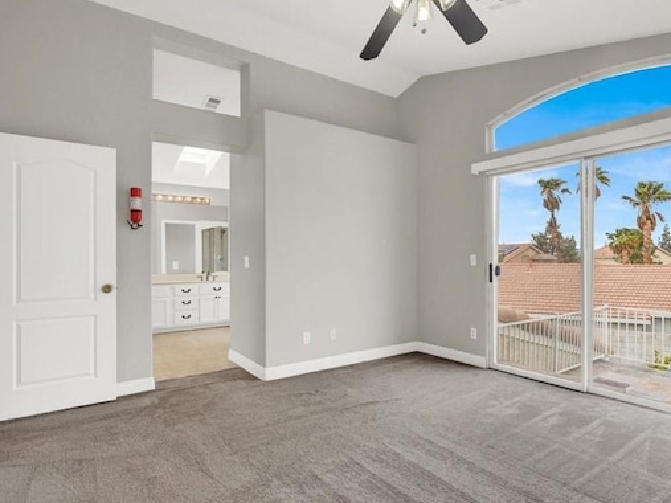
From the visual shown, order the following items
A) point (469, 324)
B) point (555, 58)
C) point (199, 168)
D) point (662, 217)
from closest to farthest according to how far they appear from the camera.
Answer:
point (662, 217) < point (555, 58) < point (469, 324) < point (199, 168)

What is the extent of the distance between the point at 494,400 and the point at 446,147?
292 cm

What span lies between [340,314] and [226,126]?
2359 millimetres

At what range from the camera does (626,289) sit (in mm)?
3519

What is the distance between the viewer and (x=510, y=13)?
135 inches

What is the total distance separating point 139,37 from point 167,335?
4262 mm

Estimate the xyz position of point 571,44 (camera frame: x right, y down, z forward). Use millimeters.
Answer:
(2141, -1878, 3743)

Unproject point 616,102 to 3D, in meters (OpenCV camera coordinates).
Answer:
(2.47, -1.31, 3.60)

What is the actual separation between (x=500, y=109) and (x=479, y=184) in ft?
2.68

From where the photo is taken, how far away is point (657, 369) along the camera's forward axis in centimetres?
340

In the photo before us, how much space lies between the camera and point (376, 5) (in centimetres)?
374

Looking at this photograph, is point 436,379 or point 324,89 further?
point 324,89

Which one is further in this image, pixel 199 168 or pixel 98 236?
pixel 199 168

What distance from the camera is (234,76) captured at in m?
5.24

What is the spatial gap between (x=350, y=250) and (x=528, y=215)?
1.96 metres

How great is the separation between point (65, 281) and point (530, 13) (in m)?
4.36

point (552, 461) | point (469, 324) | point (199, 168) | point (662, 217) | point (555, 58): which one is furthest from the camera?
point (199, 168)

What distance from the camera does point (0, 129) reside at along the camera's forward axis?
133 inches

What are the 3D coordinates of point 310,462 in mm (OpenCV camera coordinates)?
(-152, 1305, 2576)

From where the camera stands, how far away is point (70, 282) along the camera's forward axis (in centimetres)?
349

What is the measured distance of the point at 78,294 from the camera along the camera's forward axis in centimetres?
352

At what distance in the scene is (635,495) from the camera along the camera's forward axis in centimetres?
217

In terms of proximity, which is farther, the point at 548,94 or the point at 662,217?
the point at 548,94
